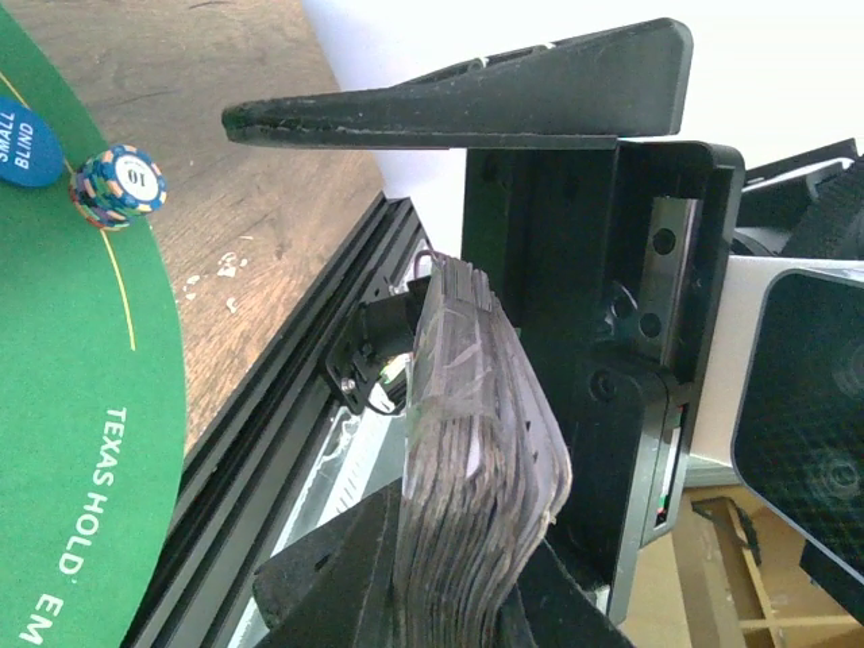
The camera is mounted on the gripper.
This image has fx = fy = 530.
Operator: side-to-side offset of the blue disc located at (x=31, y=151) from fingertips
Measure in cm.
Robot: left by 22.1
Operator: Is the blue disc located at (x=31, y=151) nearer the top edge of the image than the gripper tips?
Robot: yes
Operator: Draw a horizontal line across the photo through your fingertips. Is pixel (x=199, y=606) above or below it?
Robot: below
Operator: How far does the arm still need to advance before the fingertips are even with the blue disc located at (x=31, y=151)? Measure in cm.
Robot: 22.6
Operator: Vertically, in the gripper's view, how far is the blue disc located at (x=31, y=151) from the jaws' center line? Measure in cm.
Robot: up by 3.9
